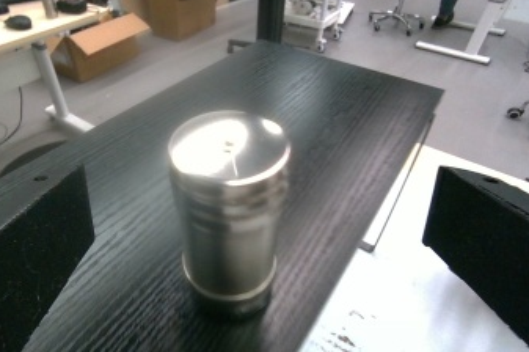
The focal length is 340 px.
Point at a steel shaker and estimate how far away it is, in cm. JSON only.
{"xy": [228, 211], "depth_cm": 10.3}
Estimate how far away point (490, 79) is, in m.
2.21
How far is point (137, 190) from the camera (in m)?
0.20
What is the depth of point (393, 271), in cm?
40.8
